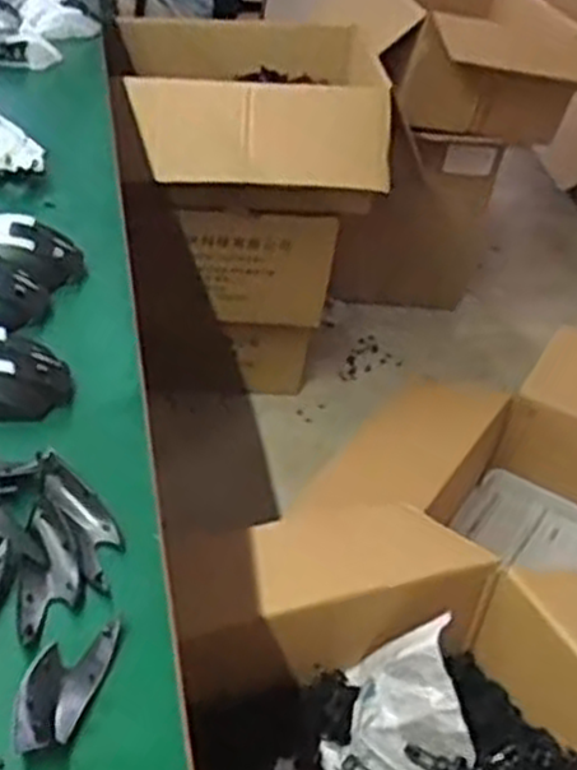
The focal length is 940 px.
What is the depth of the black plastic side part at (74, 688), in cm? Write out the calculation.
Edges: (110, 622), (38, 752)
Physical span ≈ 7.6 cm
Span in pixels = √((110 − 38)² + (752 − 622)²) = 149 px
Depth = focal length × physical span / span in pixels = 940 × 7.6 / 149 = 47.9 cm
